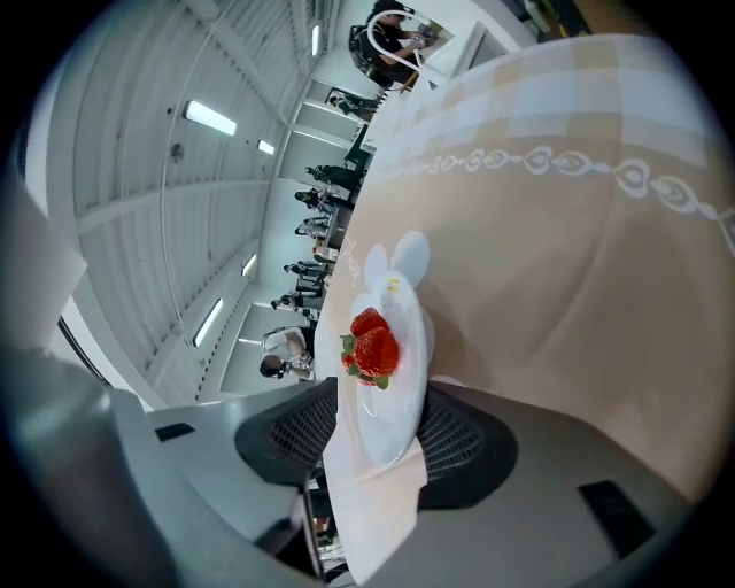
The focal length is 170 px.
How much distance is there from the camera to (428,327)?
0.123 meters

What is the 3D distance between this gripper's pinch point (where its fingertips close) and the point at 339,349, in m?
0.212

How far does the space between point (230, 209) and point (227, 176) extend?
0.740 metres

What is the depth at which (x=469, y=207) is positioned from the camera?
10.2 cm

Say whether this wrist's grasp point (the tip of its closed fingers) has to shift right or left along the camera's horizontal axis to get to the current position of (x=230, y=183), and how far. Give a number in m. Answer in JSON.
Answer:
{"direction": "left", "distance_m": 2.540}

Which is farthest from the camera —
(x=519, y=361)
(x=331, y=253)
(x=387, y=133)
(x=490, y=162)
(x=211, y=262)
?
(x=211, y=262)

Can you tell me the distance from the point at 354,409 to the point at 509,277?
236mm

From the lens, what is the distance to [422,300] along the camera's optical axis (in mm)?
135

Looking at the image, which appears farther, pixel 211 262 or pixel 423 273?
pixel 211 262

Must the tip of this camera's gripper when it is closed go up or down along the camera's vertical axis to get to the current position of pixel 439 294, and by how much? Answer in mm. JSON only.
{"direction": "up", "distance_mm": 53}

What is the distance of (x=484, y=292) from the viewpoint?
0.088 metres

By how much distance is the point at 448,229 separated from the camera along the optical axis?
4.64 inches

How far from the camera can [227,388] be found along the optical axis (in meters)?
2.812

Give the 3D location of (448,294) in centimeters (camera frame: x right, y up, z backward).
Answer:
(5.3, 0.0, -11.1)

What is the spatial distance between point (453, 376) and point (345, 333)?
21.7 cm

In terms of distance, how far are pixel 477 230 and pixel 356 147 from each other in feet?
18.127

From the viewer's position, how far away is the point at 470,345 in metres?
0.090

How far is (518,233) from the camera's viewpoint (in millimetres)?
71

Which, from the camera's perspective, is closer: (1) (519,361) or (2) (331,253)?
(1) (519,361)

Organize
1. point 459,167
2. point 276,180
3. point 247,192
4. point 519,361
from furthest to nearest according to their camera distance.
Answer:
point 276,180
point 247,192
point 459,167
point 519,361

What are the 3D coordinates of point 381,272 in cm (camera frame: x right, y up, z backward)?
(1.3, 2.6, -20.4)

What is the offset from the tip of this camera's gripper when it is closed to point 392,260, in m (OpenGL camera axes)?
(0.030, 0.091, -0.081)

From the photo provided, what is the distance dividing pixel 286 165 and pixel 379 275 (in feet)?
19.743

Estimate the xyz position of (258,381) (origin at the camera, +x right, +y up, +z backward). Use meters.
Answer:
(-2.557, -2.001, -3.299)

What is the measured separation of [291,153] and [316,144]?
78.7cm

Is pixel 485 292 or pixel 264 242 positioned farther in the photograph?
pixel 264 242

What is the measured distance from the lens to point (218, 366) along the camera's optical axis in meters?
2.951
